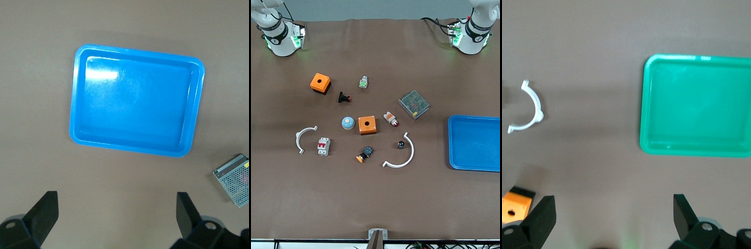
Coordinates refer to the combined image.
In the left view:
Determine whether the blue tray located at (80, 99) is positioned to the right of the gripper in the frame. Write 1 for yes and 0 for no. 0
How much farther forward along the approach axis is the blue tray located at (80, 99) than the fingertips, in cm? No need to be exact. 39
